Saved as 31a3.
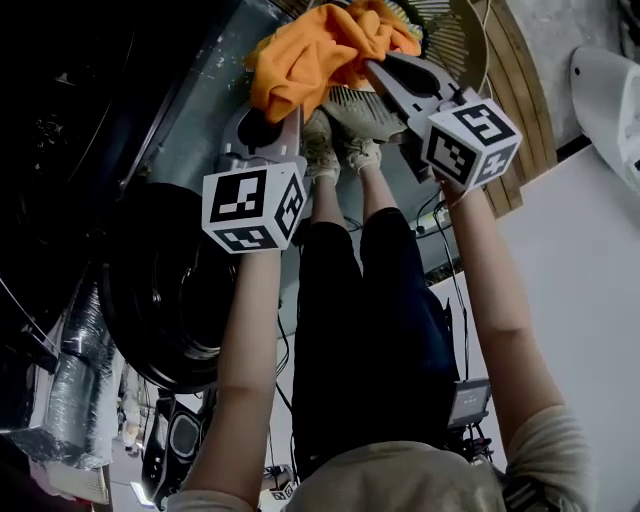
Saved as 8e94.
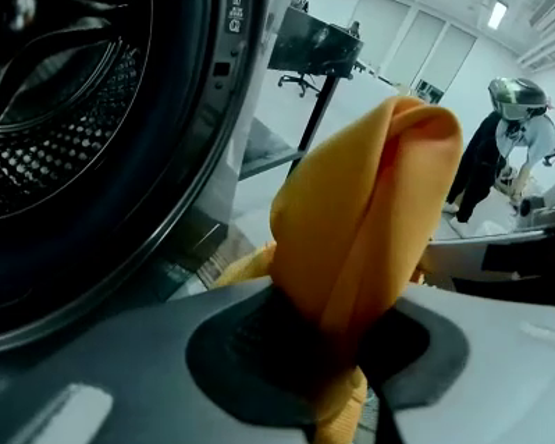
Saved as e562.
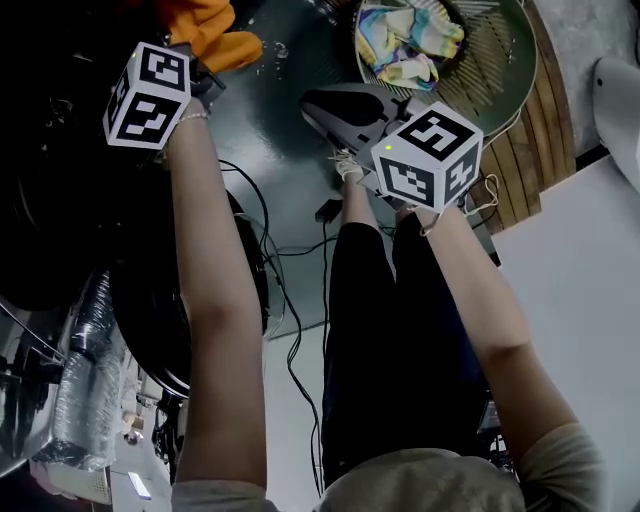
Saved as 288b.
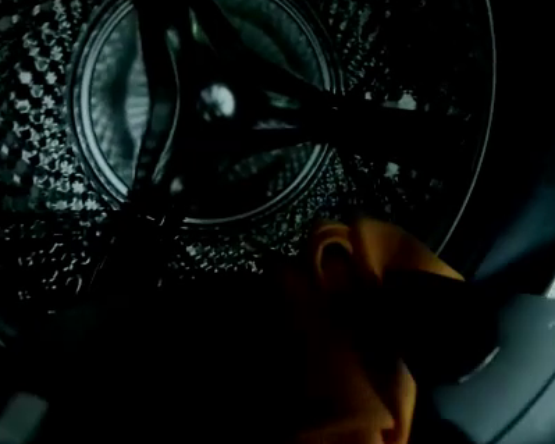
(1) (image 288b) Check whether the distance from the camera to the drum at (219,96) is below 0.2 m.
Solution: No
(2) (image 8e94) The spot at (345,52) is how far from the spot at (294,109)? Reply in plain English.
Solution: Just about 1.80 m.
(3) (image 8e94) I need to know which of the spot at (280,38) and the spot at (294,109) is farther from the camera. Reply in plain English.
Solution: I'd go with the spot at (294,109).
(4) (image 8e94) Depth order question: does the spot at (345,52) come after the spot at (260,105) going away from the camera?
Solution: No
